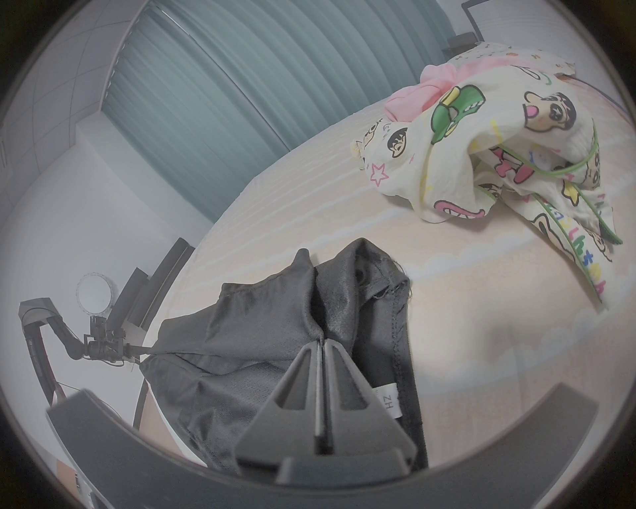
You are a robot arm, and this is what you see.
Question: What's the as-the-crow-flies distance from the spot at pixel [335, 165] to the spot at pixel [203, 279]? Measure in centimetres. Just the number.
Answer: 44.4

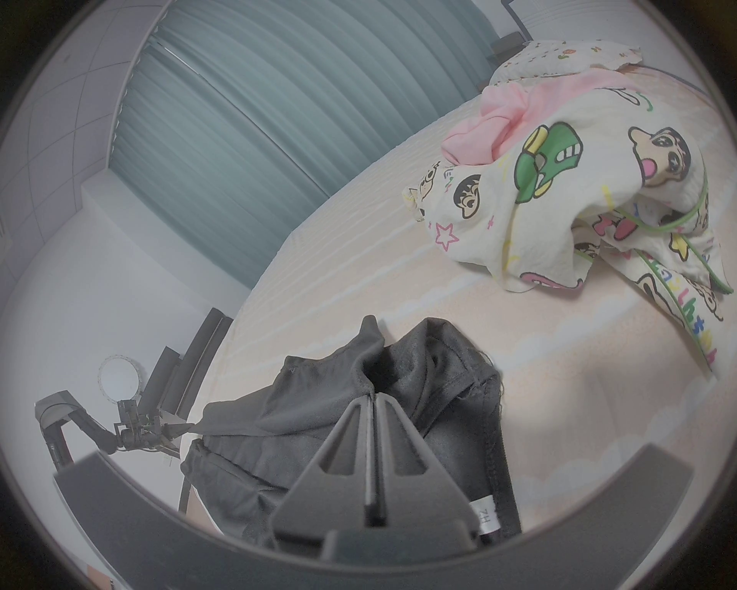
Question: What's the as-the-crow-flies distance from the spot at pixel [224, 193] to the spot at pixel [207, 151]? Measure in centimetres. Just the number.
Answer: 40.9

